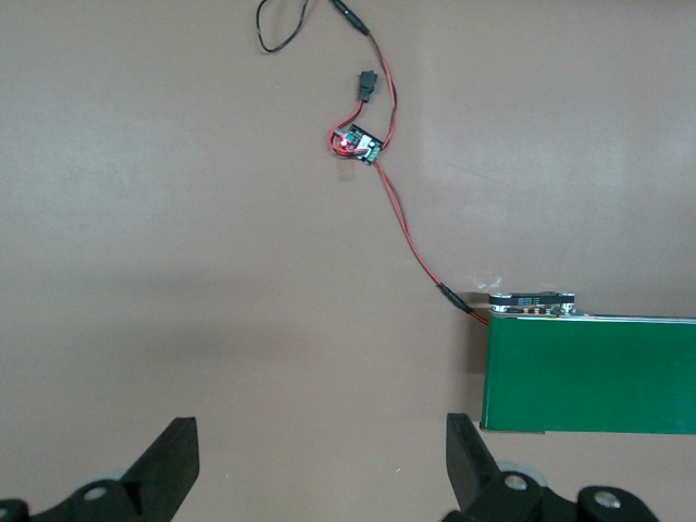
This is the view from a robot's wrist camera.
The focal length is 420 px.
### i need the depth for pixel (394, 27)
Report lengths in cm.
54.6

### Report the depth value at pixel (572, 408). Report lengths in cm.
53.5

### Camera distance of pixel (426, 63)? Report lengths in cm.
55.2

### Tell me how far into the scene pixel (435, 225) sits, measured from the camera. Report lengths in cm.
57.7

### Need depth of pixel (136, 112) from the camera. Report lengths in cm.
55.2

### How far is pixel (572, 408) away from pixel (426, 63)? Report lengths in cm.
48.5

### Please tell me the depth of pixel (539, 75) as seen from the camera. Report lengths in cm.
55.6

